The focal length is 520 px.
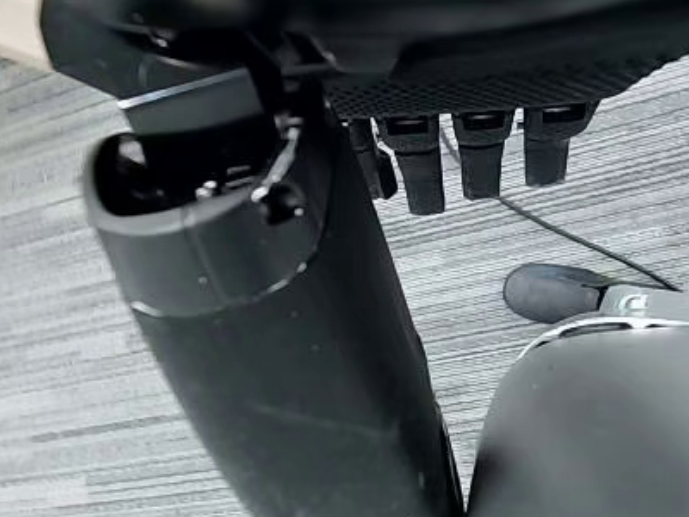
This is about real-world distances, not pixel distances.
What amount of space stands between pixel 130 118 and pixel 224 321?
0.092 ft

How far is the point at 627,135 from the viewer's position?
0.536 metres

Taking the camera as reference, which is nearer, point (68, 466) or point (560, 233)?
point (560, 233)

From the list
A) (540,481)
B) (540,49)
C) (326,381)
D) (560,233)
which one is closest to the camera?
(540,49)

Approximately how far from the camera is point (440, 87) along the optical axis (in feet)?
0.228

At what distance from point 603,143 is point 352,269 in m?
0.566

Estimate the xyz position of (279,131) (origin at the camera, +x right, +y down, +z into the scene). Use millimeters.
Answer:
(-8, -16, 66)

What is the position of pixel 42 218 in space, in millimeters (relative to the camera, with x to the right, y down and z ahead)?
(-450, -63, 862)

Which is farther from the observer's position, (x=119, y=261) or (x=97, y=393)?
(x=97, y=393)

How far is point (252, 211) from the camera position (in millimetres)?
64

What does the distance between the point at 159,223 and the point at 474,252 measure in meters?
0.575

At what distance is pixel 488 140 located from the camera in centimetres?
12.4

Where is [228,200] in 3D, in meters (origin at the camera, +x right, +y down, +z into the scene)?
(-0.013, -0.007, 0.063)

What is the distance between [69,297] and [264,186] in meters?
0.886

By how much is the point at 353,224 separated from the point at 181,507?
844mm

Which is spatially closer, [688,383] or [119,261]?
[119,261]

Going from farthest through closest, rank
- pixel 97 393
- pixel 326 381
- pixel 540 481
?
pixel 97 393, pixel 540 481, pixel 326 381

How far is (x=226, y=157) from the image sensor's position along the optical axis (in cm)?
7.0

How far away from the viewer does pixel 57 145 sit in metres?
0.839

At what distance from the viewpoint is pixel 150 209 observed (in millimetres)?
73

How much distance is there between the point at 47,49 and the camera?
6.6 centimetres

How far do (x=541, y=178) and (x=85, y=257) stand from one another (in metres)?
0.815

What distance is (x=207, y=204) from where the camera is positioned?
6.4cm
